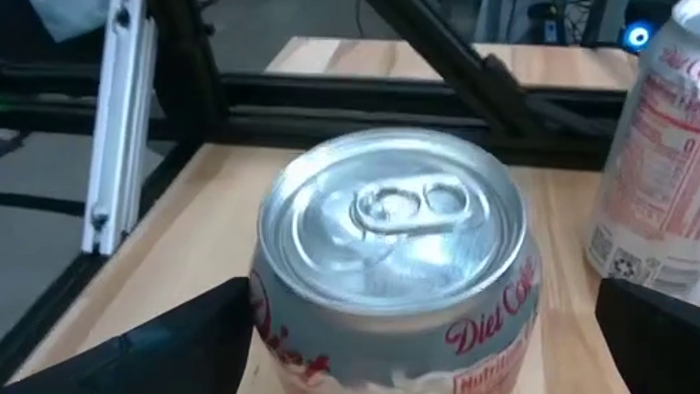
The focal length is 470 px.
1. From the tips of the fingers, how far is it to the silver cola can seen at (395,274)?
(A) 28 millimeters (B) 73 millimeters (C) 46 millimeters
(A)
